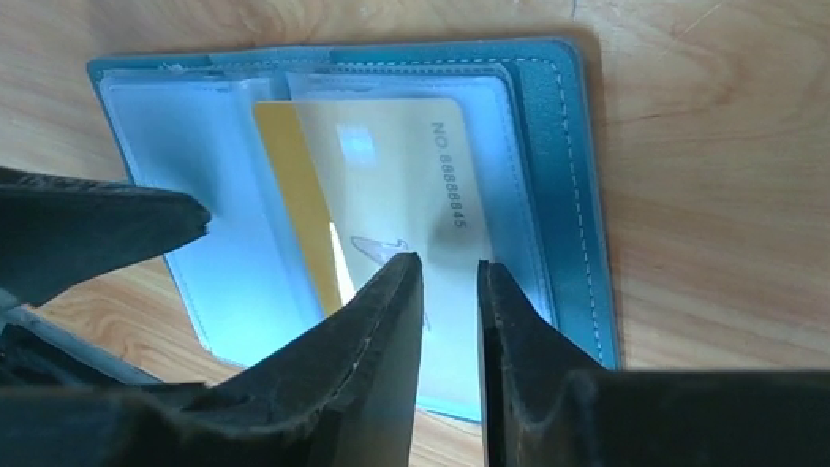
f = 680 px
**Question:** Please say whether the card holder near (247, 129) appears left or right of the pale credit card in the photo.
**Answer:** left

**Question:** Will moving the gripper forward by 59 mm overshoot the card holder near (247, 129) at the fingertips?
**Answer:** yes

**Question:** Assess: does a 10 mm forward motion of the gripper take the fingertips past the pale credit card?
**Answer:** no

